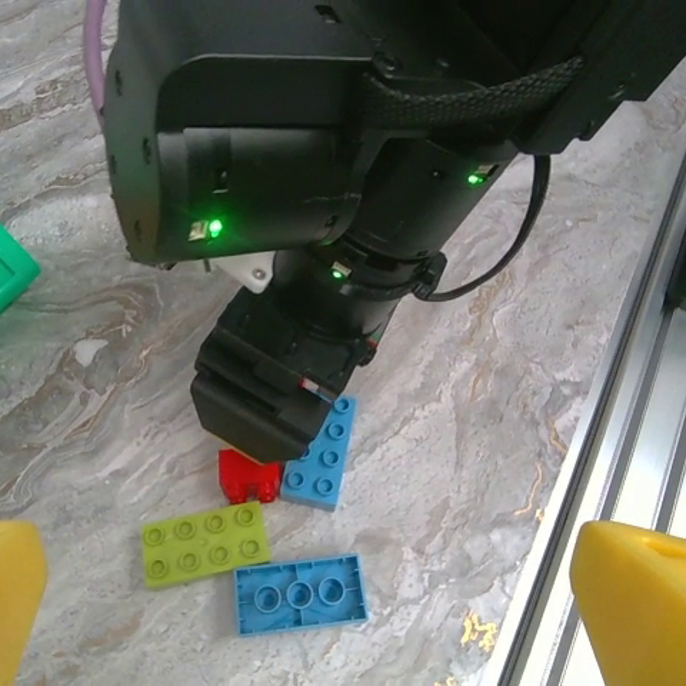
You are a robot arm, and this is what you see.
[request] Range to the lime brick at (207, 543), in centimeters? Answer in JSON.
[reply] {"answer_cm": 29.0}
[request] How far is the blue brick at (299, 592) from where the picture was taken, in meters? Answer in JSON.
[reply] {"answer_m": 0.279}
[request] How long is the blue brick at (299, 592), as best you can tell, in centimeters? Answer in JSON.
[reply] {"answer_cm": 6.3}
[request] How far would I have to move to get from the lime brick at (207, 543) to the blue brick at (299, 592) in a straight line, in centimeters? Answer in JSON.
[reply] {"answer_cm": 5.3}
